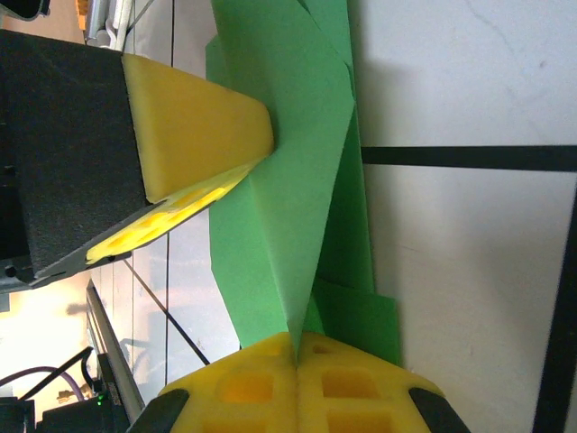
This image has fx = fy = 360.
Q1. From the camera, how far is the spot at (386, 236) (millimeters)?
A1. 81

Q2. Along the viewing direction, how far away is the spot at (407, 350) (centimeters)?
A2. 7.8

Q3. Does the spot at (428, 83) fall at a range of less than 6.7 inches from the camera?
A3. yes

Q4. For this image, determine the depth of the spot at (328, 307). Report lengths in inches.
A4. 3.8

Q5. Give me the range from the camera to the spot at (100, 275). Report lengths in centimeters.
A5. 47.9

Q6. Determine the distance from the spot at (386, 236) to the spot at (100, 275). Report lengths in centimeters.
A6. 49.0

